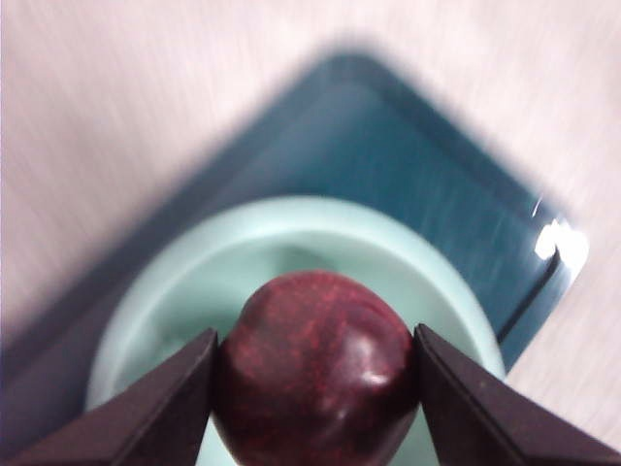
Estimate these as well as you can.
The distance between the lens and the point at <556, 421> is 7.6 centimeters.
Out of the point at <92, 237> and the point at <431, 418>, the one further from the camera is the point at <92, 237>.
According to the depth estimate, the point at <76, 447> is 7.1 centimeters from the camera.
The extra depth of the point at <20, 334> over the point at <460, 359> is 7.8 centimeters.
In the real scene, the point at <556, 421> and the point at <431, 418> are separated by 3.5 centimeters, point to point.
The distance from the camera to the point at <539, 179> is 22.8 centimeters.
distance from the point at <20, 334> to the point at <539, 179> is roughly 24.8 centimeters
